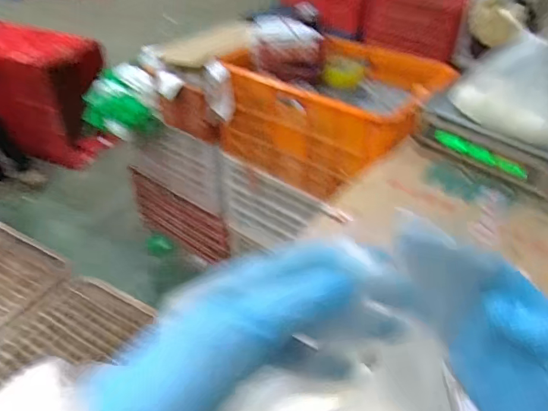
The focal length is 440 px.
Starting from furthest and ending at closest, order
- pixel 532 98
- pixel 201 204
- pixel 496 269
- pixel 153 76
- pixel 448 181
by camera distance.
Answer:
pixel 201 204 → pixel 153 76 → pixel 448 181 → pixel 532 98 → pixel 496 269

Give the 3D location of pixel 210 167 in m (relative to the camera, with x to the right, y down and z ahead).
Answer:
(-0.228, -0.137, 1.575)

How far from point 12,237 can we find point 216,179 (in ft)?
2.205

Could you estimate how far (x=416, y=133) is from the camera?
104.8 cm

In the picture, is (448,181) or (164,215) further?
(164,215)

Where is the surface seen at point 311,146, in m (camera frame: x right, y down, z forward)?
(0.104, -0.166, 1.243)

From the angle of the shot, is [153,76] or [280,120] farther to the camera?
[153,76]

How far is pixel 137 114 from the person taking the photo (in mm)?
1626

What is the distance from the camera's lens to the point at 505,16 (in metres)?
0.883

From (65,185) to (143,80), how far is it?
1005mm

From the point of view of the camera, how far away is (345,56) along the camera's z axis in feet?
4.369

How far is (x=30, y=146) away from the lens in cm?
215.1

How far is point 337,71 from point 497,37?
532 mm

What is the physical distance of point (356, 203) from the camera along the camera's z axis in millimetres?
1041

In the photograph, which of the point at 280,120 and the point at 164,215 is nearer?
the point at 280,120

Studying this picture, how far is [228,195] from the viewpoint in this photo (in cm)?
160.7

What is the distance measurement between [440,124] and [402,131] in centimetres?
8.6

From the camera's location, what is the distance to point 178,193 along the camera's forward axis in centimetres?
179.5

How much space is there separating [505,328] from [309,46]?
1146 millimetres

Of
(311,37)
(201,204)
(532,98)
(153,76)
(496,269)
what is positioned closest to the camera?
(496,269)

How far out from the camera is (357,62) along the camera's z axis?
1.322m

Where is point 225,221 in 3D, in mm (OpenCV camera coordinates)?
(-187, 63, 1708)

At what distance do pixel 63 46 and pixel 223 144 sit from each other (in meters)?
1.109
